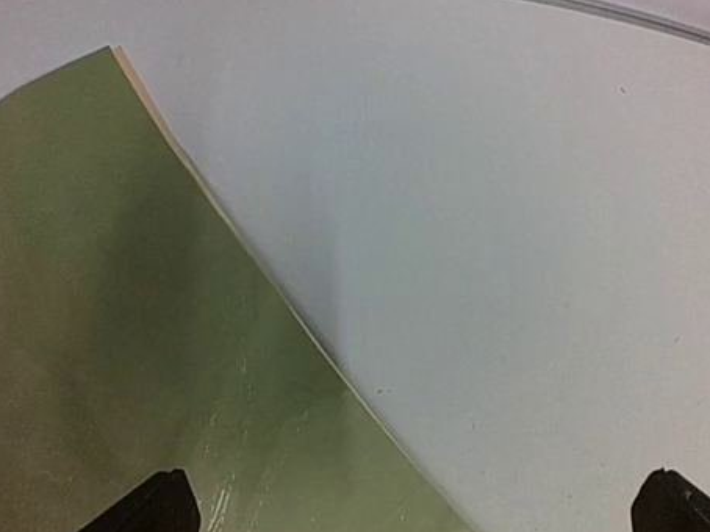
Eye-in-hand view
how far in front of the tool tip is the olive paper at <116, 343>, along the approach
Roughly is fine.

approximately 15 centimetres

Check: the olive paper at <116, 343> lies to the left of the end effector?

yes

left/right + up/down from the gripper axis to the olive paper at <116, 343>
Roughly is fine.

17 centimetres left and 8 centimetres down

